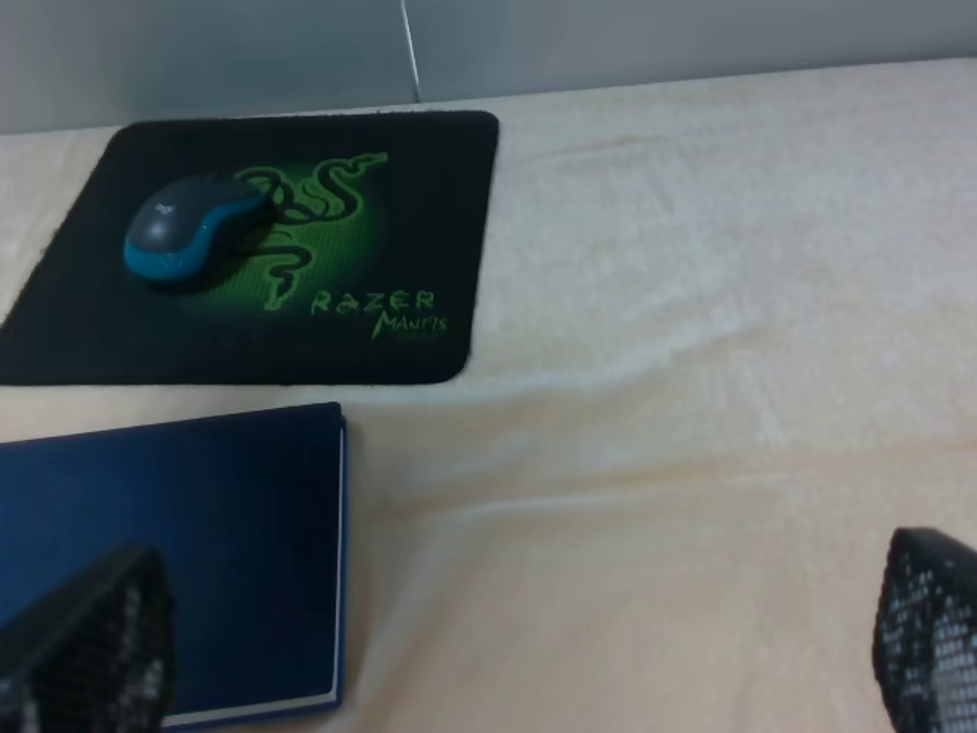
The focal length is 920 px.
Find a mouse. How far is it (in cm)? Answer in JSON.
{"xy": [191, 225], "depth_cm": 55.4}
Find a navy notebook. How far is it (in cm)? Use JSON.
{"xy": [235, 497], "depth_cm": 43.2}
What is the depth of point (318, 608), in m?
0.389
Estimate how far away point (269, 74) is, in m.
0.675
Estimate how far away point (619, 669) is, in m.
0.374
